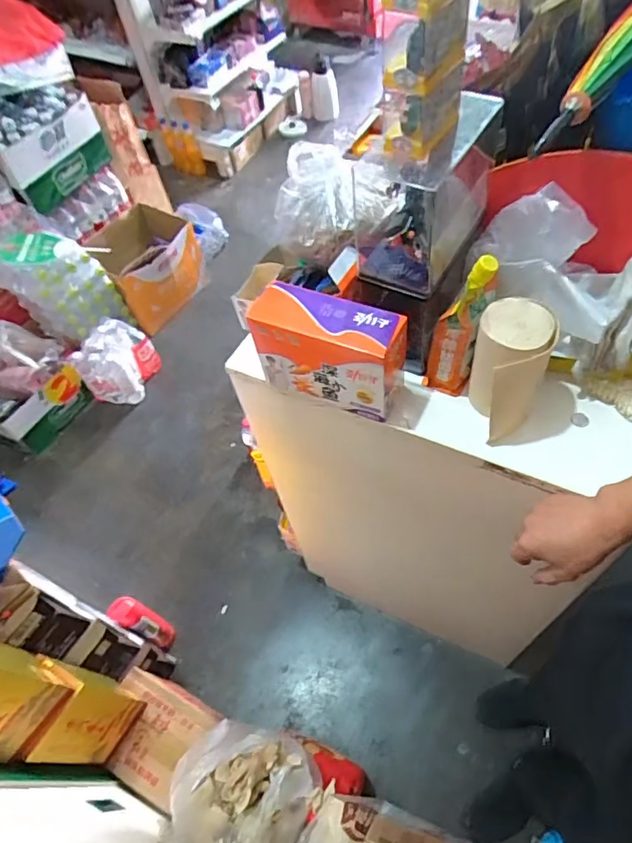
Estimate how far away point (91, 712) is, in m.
0.945
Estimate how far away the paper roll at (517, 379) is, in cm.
64.2
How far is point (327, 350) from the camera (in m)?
0.629
